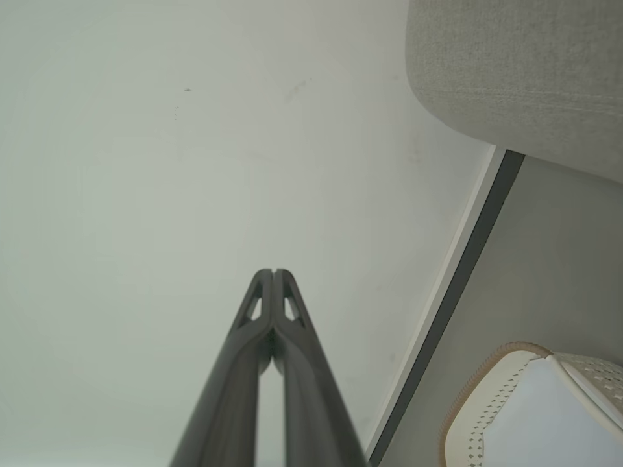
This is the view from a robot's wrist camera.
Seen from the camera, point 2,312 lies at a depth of 55.7 centimetres.
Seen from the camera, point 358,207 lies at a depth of 60.3 centimetres.
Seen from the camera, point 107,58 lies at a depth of 43.8 centimetres.
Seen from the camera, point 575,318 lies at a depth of 49.2 centimetres.
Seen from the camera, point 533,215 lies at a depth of 58.7 centimetres.
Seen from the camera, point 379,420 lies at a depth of 87.4 centimetres.
